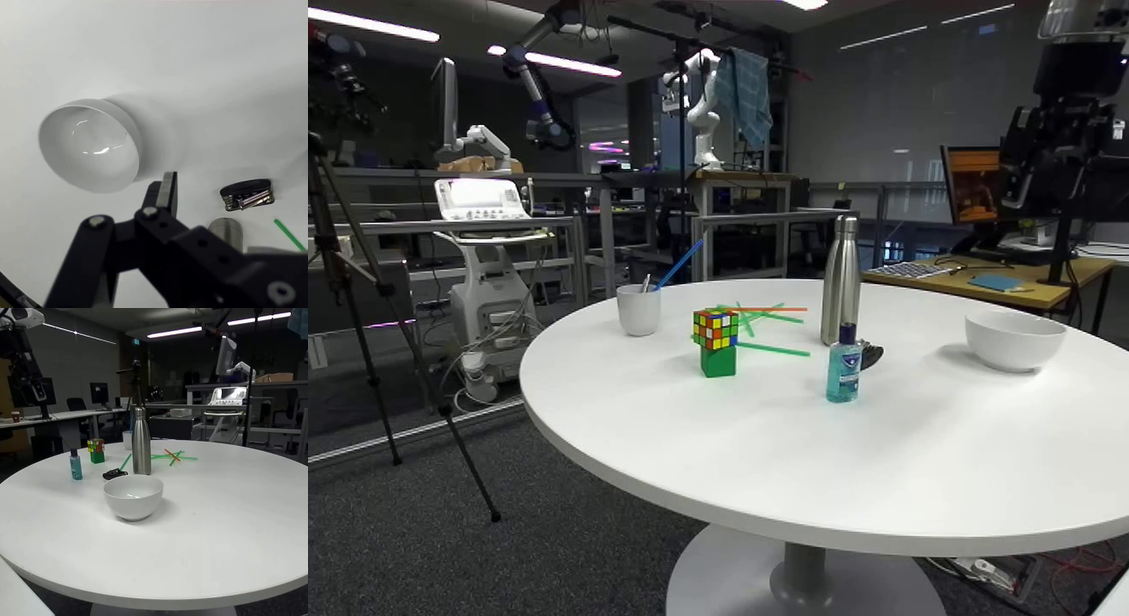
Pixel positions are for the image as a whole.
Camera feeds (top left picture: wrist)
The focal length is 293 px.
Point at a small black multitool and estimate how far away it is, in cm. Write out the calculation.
Position in the image: (248, 194)
Edge pixels: (223, 199), (272, 189)
Apparent size = sqrt((272 - 223)**2 + (199 - 189)**2) = 50 px
Physical size ~ 8.6 cm
Distance = focal length * physical size / apparent size = 293 * 8.6 / 50 = 50.4 cm
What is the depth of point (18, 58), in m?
0.444
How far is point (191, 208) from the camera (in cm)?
56.5
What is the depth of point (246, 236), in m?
0.589
